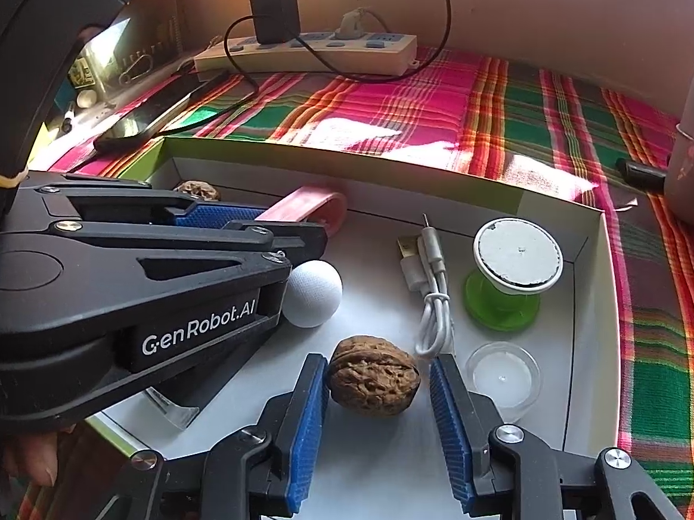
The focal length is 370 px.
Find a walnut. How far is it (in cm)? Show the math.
Location: (375, 376)
Opposite edges: (330, 368), (419, 385)
Apparent size = √((419 - 330)² + (385 - 368)²) = 91 px
True size ≈ 2.8 cm
Distance from the camera = focal length · true size / apparent size = 370 · 2.8 / 91 = 11.4 cm
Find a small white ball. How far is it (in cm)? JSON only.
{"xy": [312, 292], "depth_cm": 13.2}
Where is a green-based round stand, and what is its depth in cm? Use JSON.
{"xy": [512, 266], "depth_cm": 12.1}
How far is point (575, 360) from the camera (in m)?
0.128
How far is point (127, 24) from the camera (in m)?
0.332
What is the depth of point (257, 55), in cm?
32.8
